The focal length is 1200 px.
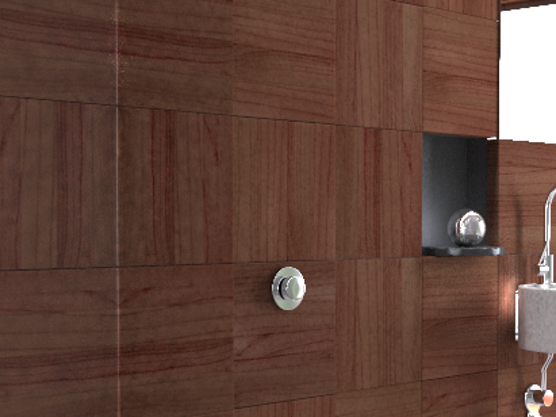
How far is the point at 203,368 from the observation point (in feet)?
7.26

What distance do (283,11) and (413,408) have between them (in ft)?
2.32

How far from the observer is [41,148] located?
2304 millimetres

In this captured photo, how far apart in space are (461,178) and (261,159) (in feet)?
1.48

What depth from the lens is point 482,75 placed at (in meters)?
1.74

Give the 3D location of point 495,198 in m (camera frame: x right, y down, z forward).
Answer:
(0.31, -0.01, 1.72)

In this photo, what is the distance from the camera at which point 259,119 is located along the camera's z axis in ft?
6.90

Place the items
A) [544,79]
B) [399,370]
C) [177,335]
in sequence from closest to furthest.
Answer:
[544,79] < [399,370] < [177,335]

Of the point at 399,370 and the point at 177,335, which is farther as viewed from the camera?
the point at 177,335

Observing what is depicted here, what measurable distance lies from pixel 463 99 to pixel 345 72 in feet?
0.83

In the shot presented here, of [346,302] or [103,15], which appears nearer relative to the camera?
[346,302]

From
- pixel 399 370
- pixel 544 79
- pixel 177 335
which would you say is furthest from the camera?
pixel 177 335

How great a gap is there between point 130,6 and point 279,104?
19.0 inches

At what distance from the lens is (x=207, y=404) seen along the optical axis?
221cm

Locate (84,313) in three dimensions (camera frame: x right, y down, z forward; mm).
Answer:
(-372, 204, 2360)

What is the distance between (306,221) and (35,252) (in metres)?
0.57

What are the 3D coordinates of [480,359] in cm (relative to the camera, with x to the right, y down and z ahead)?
(30, 22, 173)

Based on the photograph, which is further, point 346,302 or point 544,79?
point 346,302

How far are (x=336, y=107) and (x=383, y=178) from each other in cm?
16

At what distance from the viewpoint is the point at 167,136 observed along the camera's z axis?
230 centimetres

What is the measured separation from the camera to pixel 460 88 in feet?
5.80

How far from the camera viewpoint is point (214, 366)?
7.19 ft

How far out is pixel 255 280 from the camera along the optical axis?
83.0 inches
